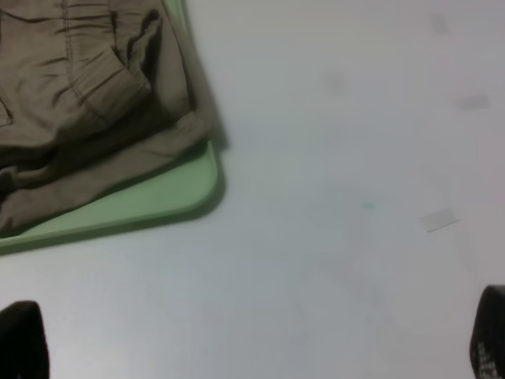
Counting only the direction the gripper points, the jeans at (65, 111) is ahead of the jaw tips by 11.6 inches.
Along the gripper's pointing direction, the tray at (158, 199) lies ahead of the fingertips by 11.0 inches.
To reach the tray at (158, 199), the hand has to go left.
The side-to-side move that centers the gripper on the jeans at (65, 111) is 5.3 inches to the left.
